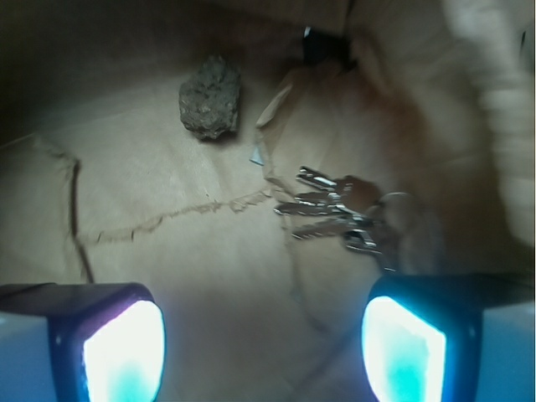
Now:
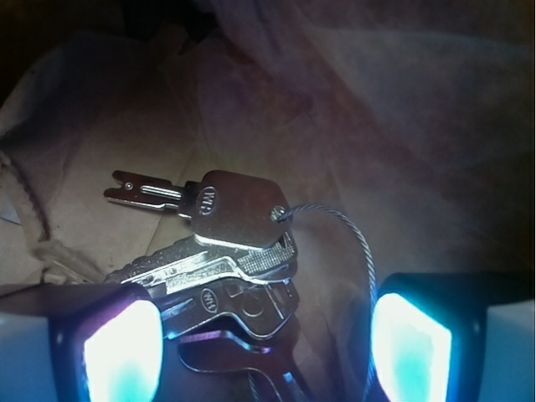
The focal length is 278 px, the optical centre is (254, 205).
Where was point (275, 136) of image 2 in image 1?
[385, 126]
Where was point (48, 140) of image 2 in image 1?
[272, 124]
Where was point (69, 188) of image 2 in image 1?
[280, 148]
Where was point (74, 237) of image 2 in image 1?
[283, 171]
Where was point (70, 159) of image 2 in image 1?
[281, 134]
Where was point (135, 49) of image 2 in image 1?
[310, 70]
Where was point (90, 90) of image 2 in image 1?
[289, 97]
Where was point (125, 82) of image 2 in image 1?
[305, 91]
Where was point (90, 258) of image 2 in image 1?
[290, 181]
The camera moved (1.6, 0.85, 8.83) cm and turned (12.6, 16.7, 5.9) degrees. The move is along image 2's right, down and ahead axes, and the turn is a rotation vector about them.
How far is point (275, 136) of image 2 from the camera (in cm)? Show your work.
In image 1: (385, 126)
Lens distortion: small
Corrected for the turn = (385, 126) rotated by (-12.6, -16.7, -5.9) degrees = (288, 186)
Shift in y = 186 − 136 = 50 px
Pixels from centre = 186 − 205 = -19 px
Depth = (focal length × move down − pixels from centre × move ahead) / shift = (278 × 0.85 − (-19) × 8.83) / 50 = (236.3 − (-167.77)) / 50 = 404.07 / 50 = 8.1 cm
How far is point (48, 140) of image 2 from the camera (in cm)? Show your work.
In image 1: (272, 124)
Lens distortion: too large to triangulate
Depth by eye ≈ 7.0 cm
